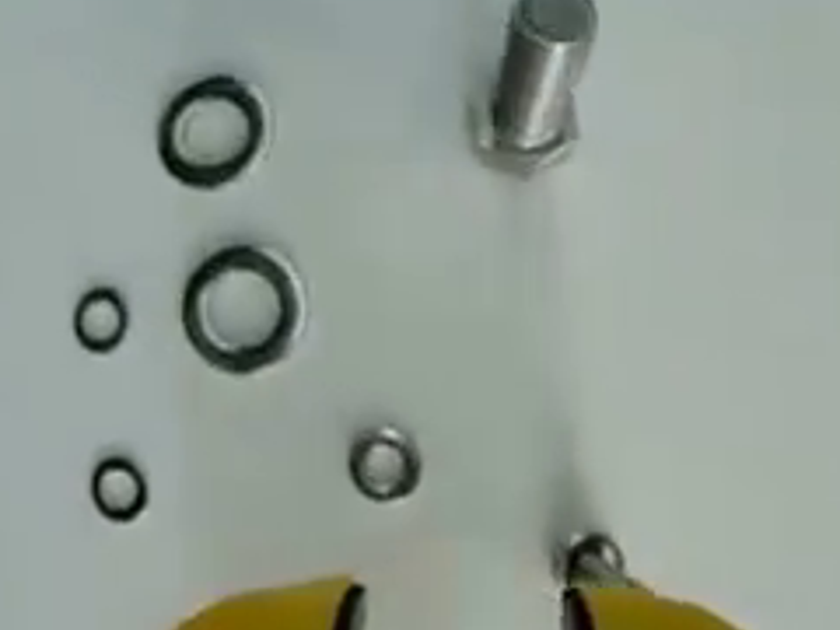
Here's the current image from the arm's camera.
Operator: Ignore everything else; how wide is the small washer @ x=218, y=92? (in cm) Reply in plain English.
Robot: Width-wise, the small washer @ x=218, y=92 comes in at 3.5cm.
